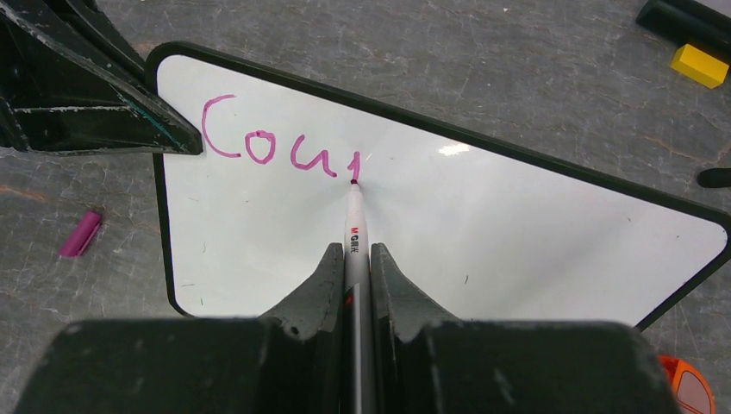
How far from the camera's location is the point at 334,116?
0.577ft

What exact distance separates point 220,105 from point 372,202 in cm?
9.0

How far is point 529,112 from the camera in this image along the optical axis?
0.377 m

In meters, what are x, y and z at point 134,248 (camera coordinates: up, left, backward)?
(-0.035, 0.197, -0.319)

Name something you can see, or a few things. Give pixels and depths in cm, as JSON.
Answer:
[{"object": "white marker", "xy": [353, 216], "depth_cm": 16.2}, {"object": "whiteboard", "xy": [517, 224], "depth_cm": 19.4}]

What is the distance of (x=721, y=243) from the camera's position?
180mm

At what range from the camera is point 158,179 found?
0.215 m

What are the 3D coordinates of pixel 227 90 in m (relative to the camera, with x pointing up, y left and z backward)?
(0.056, 0.065, -0.175)

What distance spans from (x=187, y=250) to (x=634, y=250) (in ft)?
0.860

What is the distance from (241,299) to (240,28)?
0.274 m

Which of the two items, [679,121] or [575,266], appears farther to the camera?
[679,121]

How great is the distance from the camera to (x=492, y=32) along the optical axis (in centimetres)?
39.6

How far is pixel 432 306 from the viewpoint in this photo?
0.086 metres

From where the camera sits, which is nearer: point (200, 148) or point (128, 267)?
point (200, 148)

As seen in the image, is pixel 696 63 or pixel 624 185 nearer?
pixel 624 185

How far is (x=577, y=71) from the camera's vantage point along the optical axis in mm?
393

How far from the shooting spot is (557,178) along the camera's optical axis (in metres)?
0.176

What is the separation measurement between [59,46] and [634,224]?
0.277m
